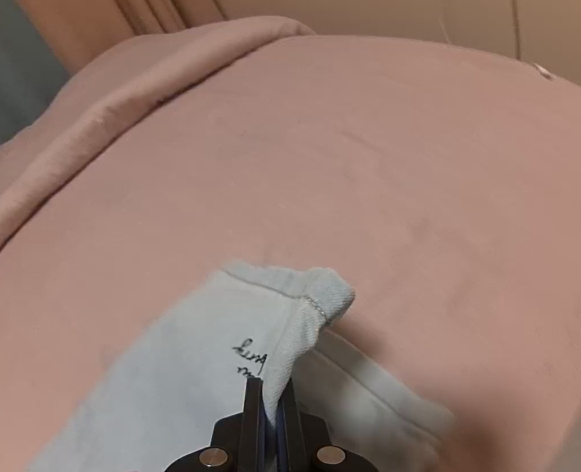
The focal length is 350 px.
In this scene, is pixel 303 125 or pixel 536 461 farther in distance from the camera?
pixel 303 125

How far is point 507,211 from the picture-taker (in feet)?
0.651

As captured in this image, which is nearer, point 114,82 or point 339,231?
point 339,231

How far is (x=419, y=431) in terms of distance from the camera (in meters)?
0.130

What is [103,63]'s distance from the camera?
965 mm

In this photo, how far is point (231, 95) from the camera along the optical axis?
1.594 ft

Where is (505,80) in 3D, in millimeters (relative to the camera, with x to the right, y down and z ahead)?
(232, -180, 308)

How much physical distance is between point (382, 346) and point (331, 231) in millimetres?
90

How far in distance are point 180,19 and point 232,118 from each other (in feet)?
3.811

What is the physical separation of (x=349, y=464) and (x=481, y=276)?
14.4 cm

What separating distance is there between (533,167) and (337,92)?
230 millimetres

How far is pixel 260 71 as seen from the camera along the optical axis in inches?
20.35

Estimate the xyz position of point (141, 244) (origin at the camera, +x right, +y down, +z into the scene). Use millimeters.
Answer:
(-136, 5, 305)

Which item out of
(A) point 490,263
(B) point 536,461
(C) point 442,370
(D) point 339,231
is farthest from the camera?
(D) point 339,231

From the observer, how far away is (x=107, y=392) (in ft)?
0.590

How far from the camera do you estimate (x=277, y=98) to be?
0.417 meters

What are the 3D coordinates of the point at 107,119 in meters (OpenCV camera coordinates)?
(-0.314, -0.218, 0.541)

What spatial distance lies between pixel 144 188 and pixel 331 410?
33.0cm

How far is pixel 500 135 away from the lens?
0.249 metres

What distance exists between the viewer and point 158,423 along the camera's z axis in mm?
155

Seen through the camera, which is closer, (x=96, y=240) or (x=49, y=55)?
(x=96, y=240)

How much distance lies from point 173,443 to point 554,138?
0.350m

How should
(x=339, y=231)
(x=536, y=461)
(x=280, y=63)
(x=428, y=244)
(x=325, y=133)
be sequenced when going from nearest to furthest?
(x=536, y=461) < (x=428, y=244) < (x=339, y=231) < (x=325, y=133) < (x=280, y=63)
